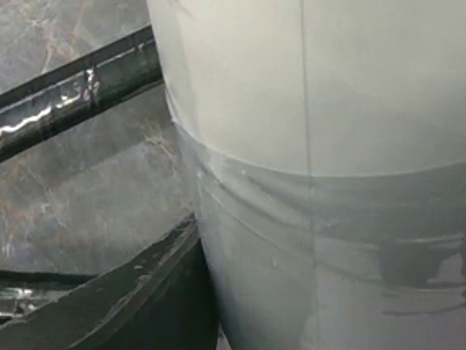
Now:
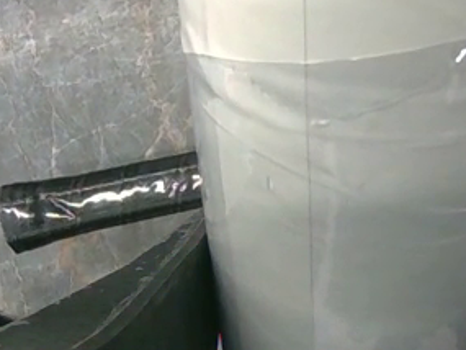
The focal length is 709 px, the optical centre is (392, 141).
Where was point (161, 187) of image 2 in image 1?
[74, 94]
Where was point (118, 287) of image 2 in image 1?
on the gripper
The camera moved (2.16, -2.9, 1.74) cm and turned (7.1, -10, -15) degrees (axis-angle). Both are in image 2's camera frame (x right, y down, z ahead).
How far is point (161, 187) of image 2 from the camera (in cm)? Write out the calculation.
Match in image 1: (74, 94)
Lens distortion: small
With the camera's turn undone = (74, 94) rotated by (-7.1, 10, 15) degrees = (224, 121)
Shift in y = 121 − 187 = -66 px
Pixels from centre = 121 − 141 = -20 px
Depth = (focal length × move down − pixels from centre × move ahead) / shift = (709 × (-2.9) − (-20) × 1.74) / (-66) = (-2056.1 − (-34.8)) / (-66) = -2021.3 / (-66) = 30.6 cm
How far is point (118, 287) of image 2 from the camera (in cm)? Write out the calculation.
Match in image 1: it moves with the camera, so can't triangulate
Estimated depth ≈ 9.8 cm
